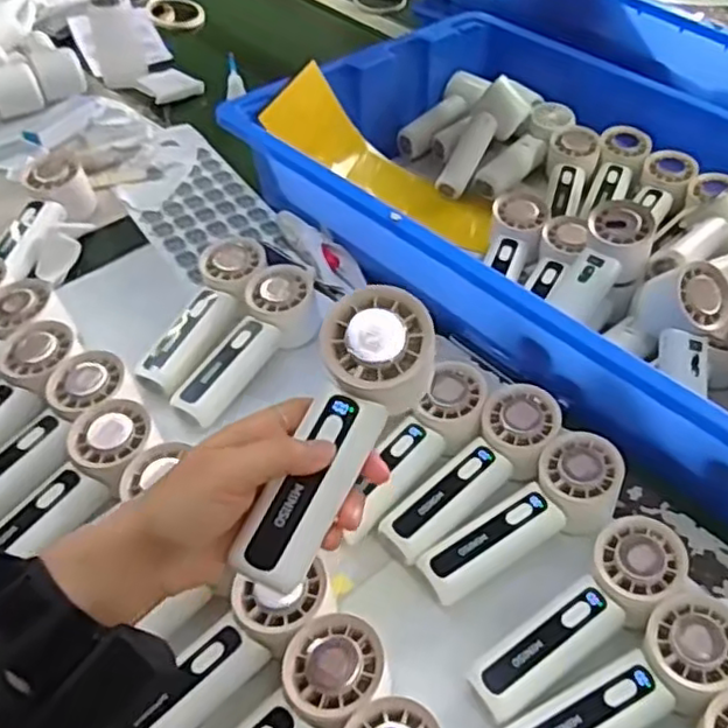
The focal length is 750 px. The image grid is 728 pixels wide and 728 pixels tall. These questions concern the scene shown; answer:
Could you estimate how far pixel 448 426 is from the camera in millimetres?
553

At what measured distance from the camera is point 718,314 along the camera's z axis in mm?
574

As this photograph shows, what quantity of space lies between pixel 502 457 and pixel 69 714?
0.312m

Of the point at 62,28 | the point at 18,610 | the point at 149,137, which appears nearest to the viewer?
the point at 18,610

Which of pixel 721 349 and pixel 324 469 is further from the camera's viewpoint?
pixel 721 349

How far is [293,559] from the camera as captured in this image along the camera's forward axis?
0.360m

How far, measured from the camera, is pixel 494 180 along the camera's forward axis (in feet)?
2.718

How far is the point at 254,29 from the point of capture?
1.251 metres

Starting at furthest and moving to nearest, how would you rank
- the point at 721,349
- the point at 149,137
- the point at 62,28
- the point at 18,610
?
the point at 62,28, the point at 149,137, the point at 721,349, the point at 18,610

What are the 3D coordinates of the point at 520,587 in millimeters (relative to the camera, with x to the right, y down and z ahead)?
(108, 152, 502)

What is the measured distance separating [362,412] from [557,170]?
0.550 meters

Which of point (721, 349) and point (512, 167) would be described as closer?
point (721, 349)

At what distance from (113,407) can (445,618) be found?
0.281 metres

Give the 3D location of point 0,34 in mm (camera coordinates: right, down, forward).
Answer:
(-504, -463, 1106)

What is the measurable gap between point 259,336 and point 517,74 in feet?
1.857

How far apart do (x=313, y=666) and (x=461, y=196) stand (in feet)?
1.849

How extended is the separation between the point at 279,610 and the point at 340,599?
2.57 inches

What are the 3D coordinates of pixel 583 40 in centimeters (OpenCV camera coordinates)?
(29.1, -42.6, 95.4)

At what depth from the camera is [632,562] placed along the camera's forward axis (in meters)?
0.455

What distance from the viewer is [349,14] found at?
52.45 inches

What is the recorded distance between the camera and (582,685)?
0.429 m

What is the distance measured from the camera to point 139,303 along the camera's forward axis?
2.307 ft
